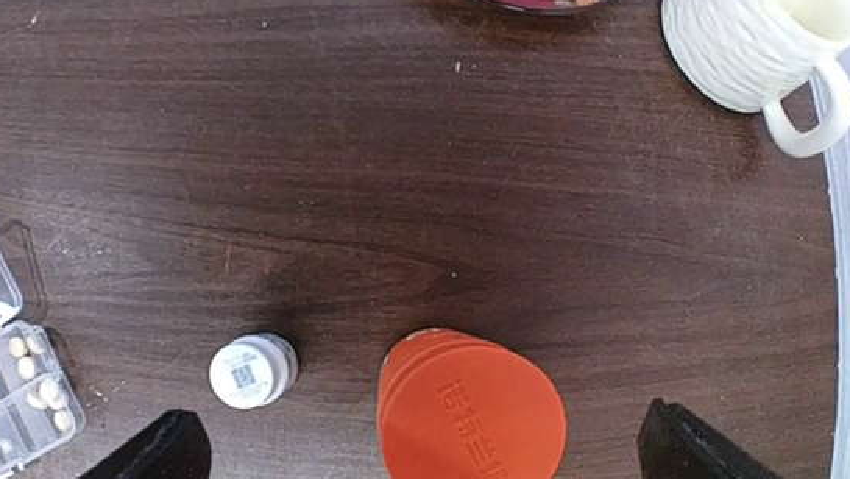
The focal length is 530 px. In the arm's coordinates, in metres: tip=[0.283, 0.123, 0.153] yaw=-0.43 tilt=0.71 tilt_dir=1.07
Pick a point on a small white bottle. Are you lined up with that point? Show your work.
Small white bottle: at (255, 370)
Where the gripper would land if lowered straight down: (416, 414)
Gap right in the image ≈ -0.058 m
Gap up in the image ≈ 0.006 m
Image right, in the arm's axes = (cos(yaw), sin(yaw)) = (cos(-0.43), sin(-0.43)) = (0.909, -0.417)
Image up, in the arm's axes = (-sin(yaw), cos(yaw)) = (0.417, 0.909)
Move = gap right * image right + gap up * image up = -0.058 * (0.909, -0.417) + 0.006 * (0.417, 0.909) = (-0.050, 0.030) m
Goal = tip + move = (0.283, 0.123) + (-0.050, 0.030) = (0.233, 0.153) m
Length of the move = sqrt((-0.050)^2 + 0.030^2) = 0.058 m
Lined up (within 0.02 m)? 0.058 >= 0.02, so no
